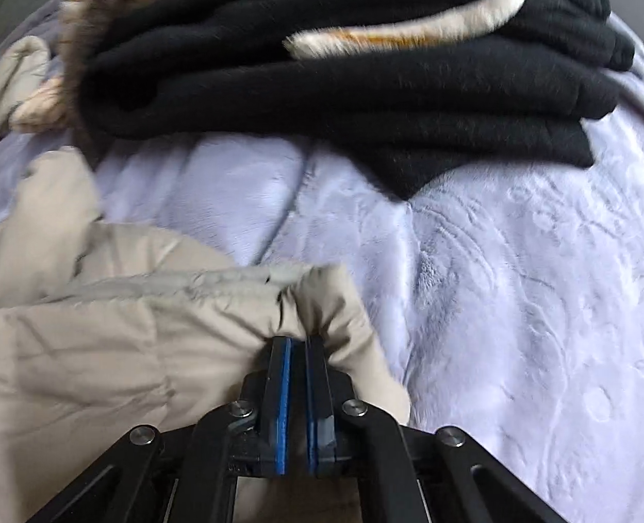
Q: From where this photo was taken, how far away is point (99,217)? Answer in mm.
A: Roughly 181 millimetres from the viewpoint.
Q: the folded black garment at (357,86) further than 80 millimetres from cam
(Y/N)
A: Y.
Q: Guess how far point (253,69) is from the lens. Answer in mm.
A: Looks like 154 millimetres.
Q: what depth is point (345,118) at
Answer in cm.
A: Maybe 16.6 centimetres.
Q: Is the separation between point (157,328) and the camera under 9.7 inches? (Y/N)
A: Y.
